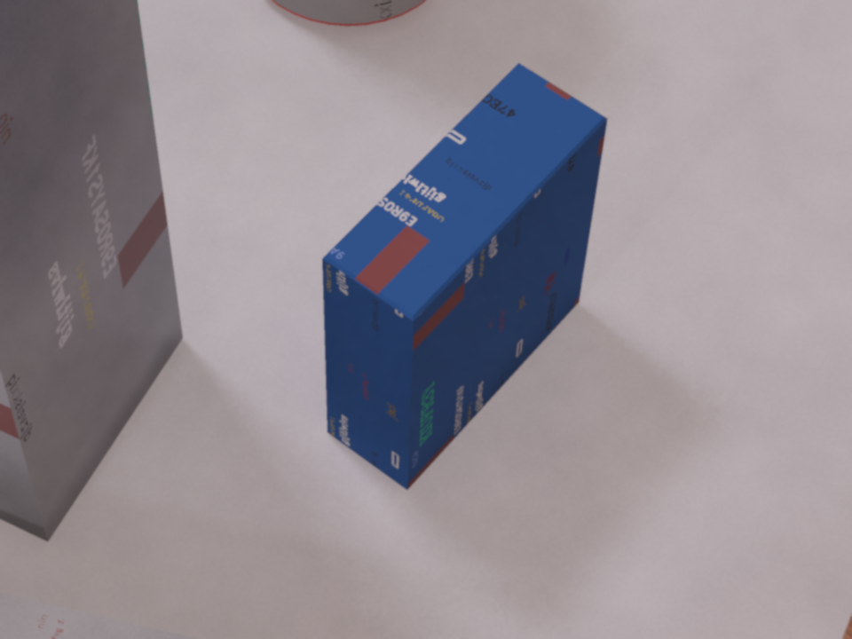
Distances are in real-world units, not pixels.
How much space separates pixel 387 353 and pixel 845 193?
0.575 ft

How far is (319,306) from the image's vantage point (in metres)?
0.603

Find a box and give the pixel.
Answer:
[459,273]

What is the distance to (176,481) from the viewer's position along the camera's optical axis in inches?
22.52

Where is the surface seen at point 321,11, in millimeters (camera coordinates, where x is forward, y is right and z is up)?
(648, -31, 92)

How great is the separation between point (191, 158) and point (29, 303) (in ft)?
0.490

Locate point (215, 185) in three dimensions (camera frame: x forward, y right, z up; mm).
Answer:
(624, -61, 39)

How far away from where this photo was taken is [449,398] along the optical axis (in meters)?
0.557

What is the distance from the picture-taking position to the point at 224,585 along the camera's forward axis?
0.556 metres

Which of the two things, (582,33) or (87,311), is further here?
(582,33)

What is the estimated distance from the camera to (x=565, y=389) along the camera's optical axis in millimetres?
590

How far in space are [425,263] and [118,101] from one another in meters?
0.081

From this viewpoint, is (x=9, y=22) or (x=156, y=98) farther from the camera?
(x=156, y=98)

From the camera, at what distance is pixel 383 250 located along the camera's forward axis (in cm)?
51.0

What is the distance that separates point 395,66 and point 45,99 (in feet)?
0.693

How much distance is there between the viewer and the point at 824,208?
24.60 inches

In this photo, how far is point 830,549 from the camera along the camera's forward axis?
56.6cm

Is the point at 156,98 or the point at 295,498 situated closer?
the point at 295,498
